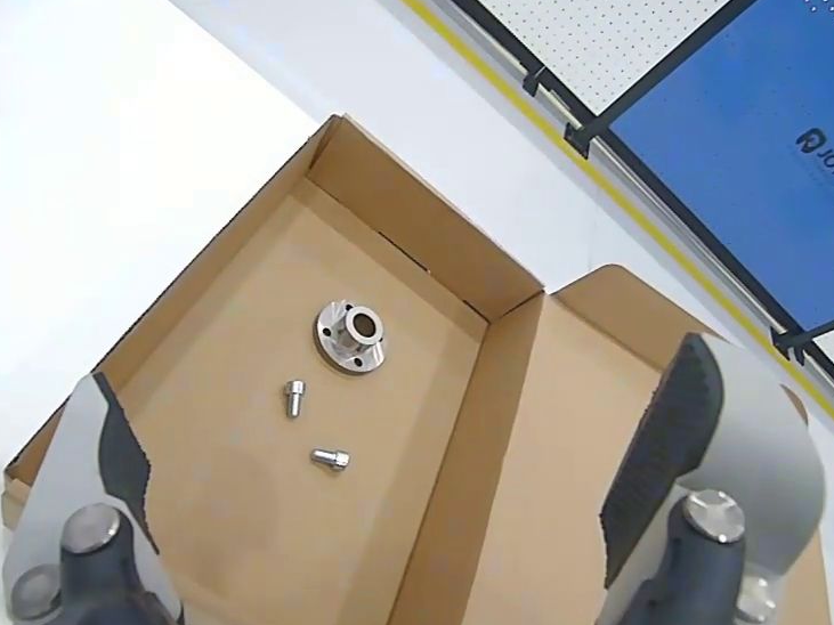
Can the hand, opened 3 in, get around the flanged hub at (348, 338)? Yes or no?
Yes
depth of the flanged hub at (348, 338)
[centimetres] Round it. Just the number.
35
